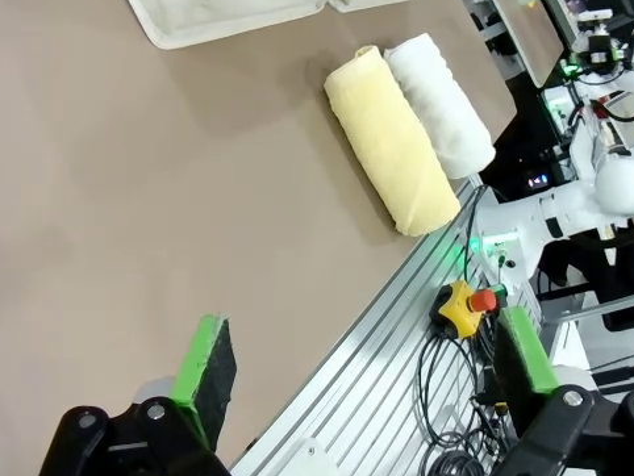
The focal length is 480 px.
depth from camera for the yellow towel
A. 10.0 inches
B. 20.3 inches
B
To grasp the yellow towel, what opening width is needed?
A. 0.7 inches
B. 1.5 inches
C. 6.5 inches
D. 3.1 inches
D
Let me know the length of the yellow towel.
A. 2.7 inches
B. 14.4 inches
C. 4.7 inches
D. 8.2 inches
D
